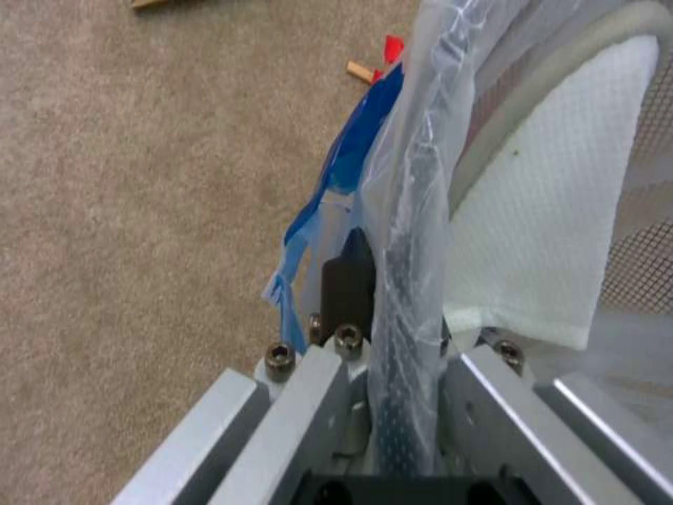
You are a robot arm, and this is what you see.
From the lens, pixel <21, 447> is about 0.298 meters away.
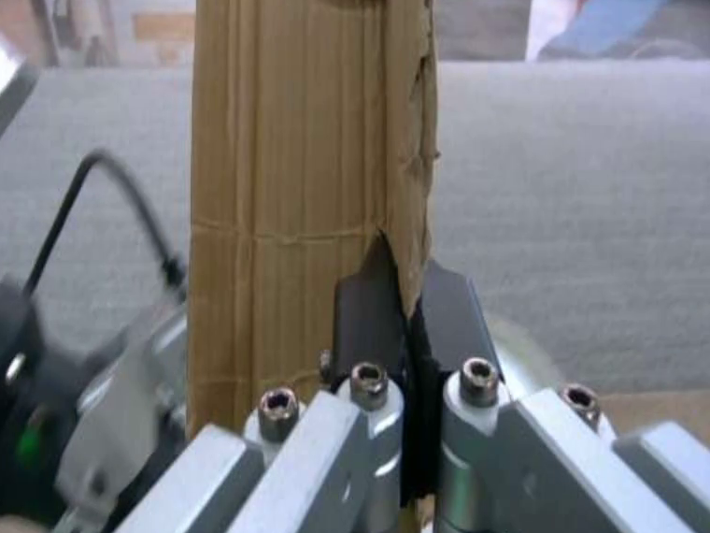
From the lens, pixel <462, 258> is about 1.051 meters away.
